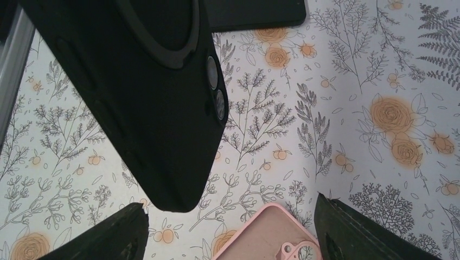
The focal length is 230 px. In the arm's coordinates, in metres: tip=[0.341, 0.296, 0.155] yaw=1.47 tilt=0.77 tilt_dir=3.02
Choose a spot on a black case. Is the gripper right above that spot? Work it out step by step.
Black case: at (141, 81)
Where the gripper would land: (236, 213)
Error right in the picture: about -0.023 m
Error up in the picture: about 0.032 m
Picture right, in the arm's axes = (cos(yaw), sin(yaw)) = (cos(1.47), sin(1.47)) = (0.101, 0.995)
Picture up, in the arm's axes = (-sin(yaw), cos(yaw)) = (-0.995, 0.101)
Move = error right * picture right + error up * picture up = -0.023 * (0.101, 0.995) + 0.032 * (-0.995, 0.101) = (-0.034, -0.020) m
Goal = tip + move = (0.341, 0.296) + (-0.034, -0.020) = (0.307, 0.276) m
Distance to move = sqrt((-0.034)^2 + (-0.020)^2) = 0.039 m
Lined up (within 0.02 m)? 0.039 >= 0.02, so no
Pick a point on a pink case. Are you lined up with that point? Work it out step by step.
Pink case: at (272, 238)
Where the gripper would land: (236, 213)
Error right in the picture: about 0.034 m
Error up in the picture: about -0.023 m
Picture right, in the arm's axes = (cos(yaw), sin(yaw)) = (cos(1.47), sin(1.47)) = (0.101, 0.995)
Picture up, in the arm's axes = (-sin(yaw), cos(yaw)) = (-0.995, 0.101)
Move = error right * picture right + error up * picture up = 0.034 * (0.101, 0.995) + (-0.023) * (-0.995, 0.101) = (0.026, 0.032) m
Goal = tip + move = (0.341, 0.296) + (0.026, 0.032) = (0.367, 0.328) m
Distance to move = sqrt(0.026^2 + 0.032^2) = 0.041 m
Lined up (within 0.02 m)? 0.041 >= 0.02, so no
